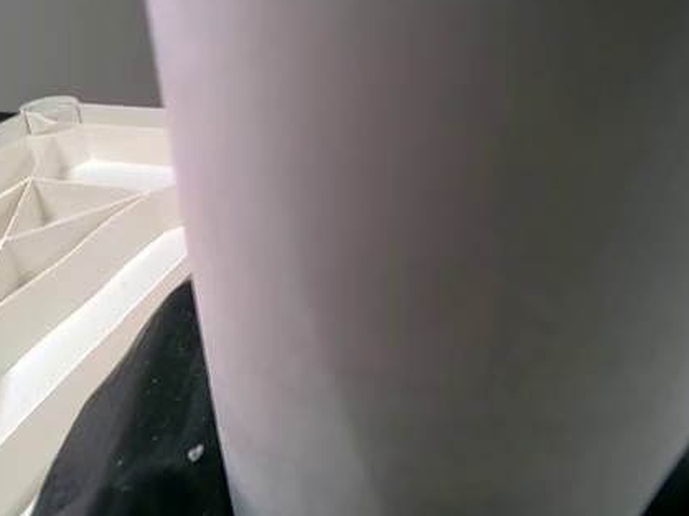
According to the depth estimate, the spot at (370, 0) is 3.9 cm from the camera.
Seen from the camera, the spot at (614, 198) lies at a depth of 4.4 cm.
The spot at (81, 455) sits 6.2 cm from the camera.
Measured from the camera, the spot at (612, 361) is 5.3 cm away.
